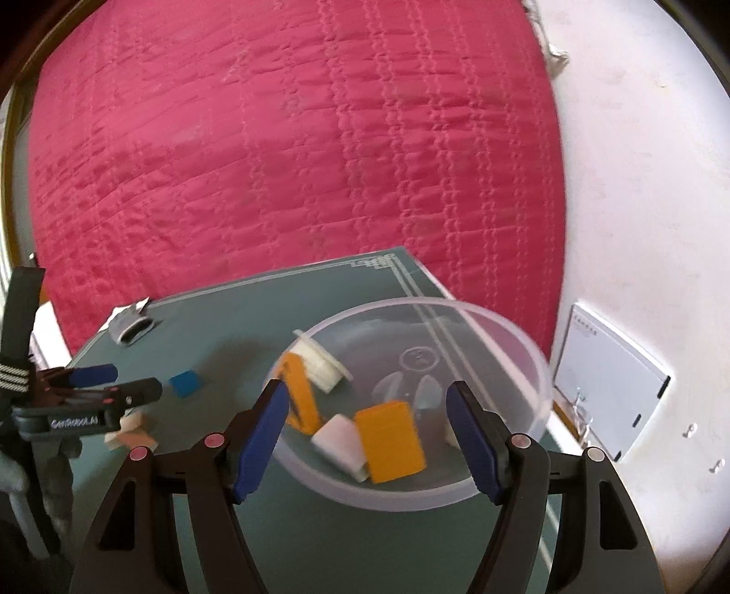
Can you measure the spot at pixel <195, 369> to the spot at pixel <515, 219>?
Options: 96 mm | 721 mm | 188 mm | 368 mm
721 mm
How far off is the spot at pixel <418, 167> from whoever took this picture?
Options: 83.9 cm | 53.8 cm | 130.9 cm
53.8 cm
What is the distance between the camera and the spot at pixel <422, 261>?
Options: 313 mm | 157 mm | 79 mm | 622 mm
622 mm
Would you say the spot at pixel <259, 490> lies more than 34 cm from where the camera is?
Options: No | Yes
No
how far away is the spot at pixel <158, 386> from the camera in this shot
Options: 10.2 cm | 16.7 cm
16.7 cm
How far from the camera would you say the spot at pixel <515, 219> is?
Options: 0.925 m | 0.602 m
0.602 m
